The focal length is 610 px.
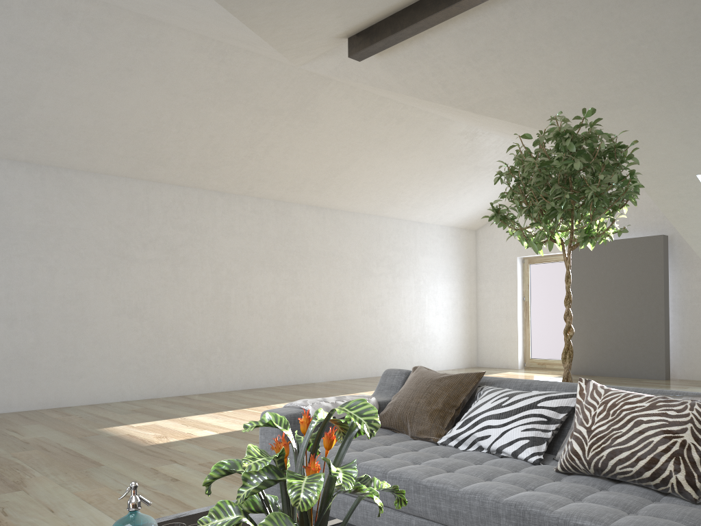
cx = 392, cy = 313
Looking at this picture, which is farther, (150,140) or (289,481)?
(150,140)

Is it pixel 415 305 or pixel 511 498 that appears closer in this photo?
pixel 511 498

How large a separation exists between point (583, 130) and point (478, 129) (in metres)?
2.63

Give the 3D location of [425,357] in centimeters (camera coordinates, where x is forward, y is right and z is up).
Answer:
(1127, 61, -82)

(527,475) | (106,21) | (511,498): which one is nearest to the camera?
(511,498)

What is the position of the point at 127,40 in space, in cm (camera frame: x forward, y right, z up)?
(559, -244, 251)

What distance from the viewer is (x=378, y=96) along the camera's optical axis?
7355mm

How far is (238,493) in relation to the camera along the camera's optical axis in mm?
1150

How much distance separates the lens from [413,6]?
5165 mm

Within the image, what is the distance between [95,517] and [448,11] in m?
4.41

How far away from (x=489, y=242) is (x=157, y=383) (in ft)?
22.9

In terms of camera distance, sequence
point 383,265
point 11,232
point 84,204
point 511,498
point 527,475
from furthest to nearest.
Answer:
point 383,265
point 84,204
point 11,232
point 527,475
point 511,498

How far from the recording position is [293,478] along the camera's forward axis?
116cm

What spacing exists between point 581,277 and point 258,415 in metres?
6.37

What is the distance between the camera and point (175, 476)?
3.83 metres

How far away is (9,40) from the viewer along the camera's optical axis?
525 cm

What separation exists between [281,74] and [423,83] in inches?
61.8

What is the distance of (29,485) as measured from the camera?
363 centimetres

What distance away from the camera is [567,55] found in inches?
210

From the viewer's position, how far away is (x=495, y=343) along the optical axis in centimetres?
1203

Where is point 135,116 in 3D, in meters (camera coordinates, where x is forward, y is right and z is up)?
(6.56, -2.78, 2.12)

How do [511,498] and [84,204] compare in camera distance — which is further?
[84,204]

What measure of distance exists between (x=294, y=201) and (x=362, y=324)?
2.36 m
